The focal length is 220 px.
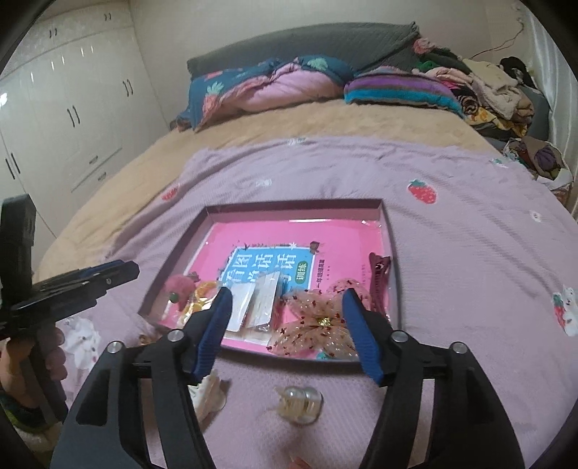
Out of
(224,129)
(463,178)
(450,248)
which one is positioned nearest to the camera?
(450,248)

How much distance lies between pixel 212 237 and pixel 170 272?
0.100 meters

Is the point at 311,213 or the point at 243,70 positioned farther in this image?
the point at 243,70

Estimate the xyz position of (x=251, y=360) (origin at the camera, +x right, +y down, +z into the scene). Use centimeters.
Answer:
(-3.7, 12.9, 20.5)

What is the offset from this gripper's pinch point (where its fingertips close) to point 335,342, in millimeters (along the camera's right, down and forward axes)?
(41, 57, 48)

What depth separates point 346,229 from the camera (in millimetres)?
320

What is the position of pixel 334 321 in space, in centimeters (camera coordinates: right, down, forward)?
(4.6, 8.1, 19.9)

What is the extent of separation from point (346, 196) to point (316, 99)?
3.235 ft

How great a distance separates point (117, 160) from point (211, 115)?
150.5cm

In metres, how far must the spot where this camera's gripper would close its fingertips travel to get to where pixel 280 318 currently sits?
0.120

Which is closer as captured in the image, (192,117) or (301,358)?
(301,358)

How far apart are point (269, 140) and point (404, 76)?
81.9 centimetres

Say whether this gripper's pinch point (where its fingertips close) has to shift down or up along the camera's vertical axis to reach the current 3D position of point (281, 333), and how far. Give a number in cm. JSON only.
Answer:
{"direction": "down", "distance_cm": 5.7}

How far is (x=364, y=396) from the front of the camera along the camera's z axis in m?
0.156

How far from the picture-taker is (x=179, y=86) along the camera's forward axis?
6.188 ft

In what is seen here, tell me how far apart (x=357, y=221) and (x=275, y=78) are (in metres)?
1.125

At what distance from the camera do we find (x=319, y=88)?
3.244 feet

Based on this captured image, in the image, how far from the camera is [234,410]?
6.52 inches

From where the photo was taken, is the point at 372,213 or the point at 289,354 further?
the point at 372,213

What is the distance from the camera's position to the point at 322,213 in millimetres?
338

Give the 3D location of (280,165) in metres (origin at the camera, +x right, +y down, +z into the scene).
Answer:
(-0.016, -0.165, 0.493)

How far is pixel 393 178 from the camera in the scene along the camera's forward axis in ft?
1.270

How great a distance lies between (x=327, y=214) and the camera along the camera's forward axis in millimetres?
337

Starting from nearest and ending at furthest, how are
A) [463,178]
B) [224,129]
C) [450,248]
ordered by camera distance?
[450,248], [463,178], [224,129]

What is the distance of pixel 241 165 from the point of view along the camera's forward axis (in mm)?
533

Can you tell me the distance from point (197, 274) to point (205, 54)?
2319 mm

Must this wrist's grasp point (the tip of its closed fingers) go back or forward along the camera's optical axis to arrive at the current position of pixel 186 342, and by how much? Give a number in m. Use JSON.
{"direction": "back", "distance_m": 0.061}
